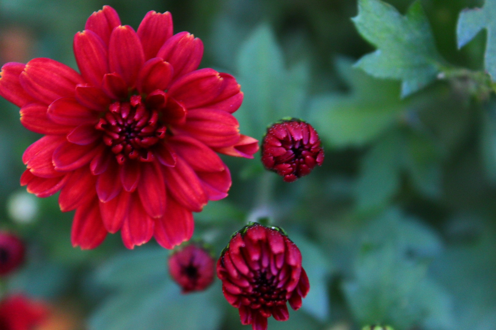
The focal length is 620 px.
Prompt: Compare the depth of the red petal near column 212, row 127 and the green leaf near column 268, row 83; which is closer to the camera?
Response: the red petal

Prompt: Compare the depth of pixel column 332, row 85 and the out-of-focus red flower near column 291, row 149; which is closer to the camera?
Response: the out-of-focus red flower near column 291, row 149

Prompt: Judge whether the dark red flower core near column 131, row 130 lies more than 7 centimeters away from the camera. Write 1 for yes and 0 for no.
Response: 1

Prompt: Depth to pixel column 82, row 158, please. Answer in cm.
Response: 13.1 centimeters

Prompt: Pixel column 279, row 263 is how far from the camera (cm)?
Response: 12.8 centimeters

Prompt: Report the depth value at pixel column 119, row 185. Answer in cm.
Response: 13.3 centimeters

